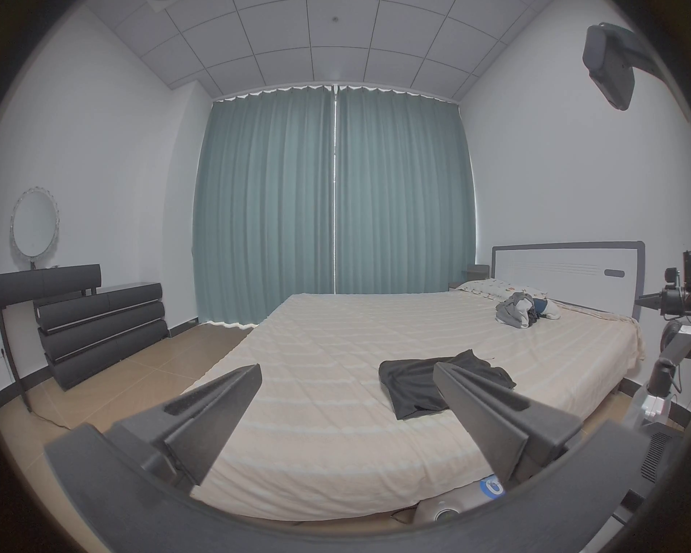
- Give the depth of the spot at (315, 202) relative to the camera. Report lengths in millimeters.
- The camera is 1833mm from the spot at (315, 202).
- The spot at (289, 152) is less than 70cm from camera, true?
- no
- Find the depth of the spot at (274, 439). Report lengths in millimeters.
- It's roughly 248mm from the lens.
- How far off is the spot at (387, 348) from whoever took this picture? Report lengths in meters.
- Roughly 0.618m.
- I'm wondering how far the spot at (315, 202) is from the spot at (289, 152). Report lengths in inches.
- I get 26.0in.
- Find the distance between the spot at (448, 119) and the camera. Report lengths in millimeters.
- 1799mm.
